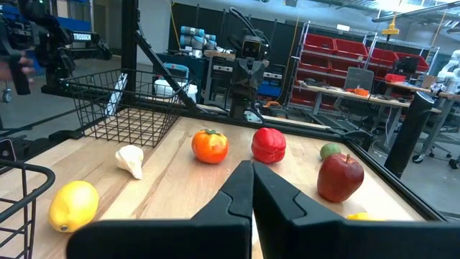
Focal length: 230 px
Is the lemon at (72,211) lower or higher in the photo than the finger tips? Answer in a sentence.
In the photo, the lemon at (72,211) appears lower than the finger tips.
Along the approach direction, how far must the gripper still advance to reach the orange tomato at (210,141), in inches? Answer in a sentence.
Measured along the approach axis, the fingertips are short of the orange tomato at (210,141) by 13.3 in.
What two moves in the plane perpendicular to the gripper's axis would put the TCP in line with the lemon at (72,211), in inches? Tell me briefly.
Go 7.5 in left and 4.8 in down.
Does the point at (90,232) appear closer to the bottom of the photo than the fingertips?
Yes.
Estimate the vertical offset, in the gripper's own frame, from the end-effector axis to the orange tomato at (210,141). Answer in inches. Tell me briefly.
Move the gripper 5.1 in down.
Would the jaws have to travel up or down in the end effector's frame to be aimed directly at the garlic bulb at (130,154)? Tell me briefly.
The gripper should go down.
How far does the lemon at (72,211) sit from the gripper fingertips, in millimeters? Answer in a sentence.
The separation between the fingertips and the lemon at (72,211) measures 255 mm.
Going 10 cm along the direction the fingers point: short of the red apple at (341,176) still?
yes
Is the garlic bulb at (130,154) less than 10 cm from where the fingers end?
no
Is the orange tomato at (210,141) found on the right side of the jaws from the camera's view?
no
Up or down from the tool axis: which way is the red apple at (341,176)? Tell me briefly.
Shift down.
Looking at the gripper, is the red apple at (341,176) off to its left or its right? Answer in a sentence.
Relative to my fingers, the red apple at (341,176) is on my right.
